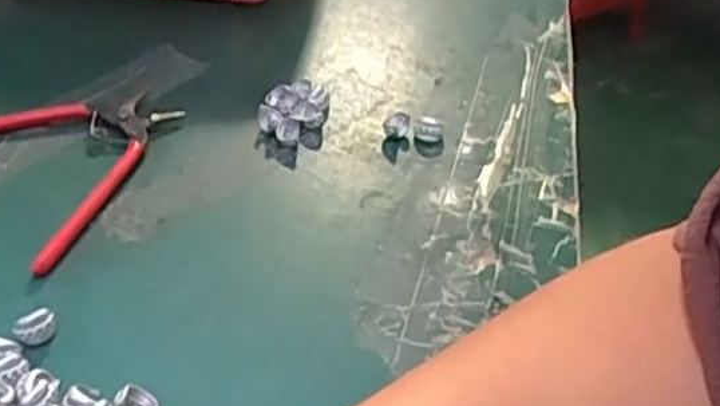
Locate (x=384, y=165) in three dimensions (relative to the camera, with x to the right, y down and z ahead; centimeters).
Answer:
(1.4, -2.1, 46.4)

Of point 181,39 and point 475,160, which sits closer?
point 475,160

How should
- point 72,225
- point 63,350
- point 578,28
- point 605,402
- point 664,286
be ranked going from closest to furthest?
point 605,402
point 664,286
point 63,350
point 72,225
point 578,28

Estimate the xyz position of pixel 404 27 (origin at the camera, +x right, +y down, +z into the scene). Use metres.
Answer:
(0.031, -0.123, 0.579)

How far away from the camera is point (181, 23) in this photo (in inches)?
22.72

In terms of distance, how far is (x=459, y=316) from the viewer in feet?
1.25

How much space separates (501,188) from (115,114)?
225 millimetres

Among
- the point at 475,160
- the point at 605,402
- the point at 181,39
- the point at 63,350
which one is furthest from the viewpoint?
the point at 181,39

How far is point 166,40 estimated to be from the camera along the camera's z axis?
22.01 inches

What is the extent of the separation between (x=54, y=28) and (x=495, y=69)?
0.30m

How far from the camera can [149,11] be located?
1.920 ft

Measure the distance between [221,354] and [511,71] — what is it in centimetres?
29.0

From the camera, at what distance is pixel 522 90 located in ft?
1.75

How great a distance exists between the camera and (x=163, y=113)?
0.48m

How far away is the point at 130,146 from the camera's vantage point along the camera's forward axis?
45.5 centimetres

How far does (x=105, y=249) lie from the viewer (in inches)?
15.91

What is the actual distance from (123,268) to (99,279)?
0.49 inches

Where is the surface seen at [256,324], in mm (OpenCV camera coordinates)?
(-47, 55, 370)

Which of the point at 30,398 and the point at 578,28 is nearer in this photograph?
the point at 30,398

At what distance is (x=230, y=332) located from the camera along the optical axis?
0.37 metres

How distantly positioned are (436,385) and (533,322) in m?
0.05

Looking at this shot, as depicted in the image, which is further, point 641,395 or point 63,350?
point 63,350

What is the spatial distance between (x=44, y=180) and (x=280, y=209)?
131 millimetres
